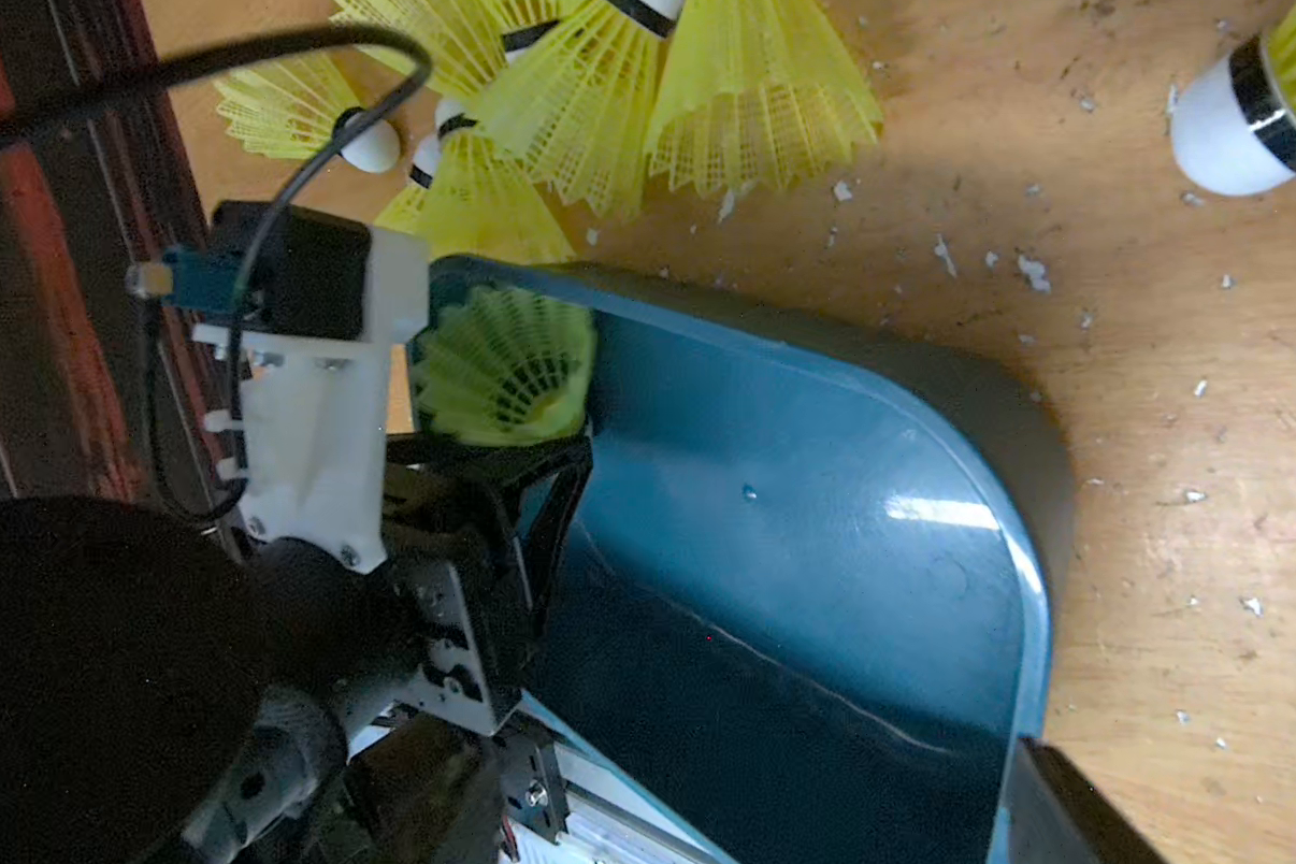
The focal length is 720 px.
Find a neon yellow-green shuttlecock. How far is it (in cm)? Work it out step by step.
Location: (503, 374)
Edges: (419, 354), (589, 382)
Size in pixels = √((589 - 419)² + (382 - 354)²) = 172 px
Physical size ≈ 6.4 cm
Distance from the camera = focal length · physical size / size in pixels = 720 · 6.4 / 172 = 26.8 cm
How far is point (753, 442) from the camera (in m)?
0.258
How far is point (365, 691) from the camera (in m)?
0.202
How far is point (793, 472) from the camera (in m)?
0.250
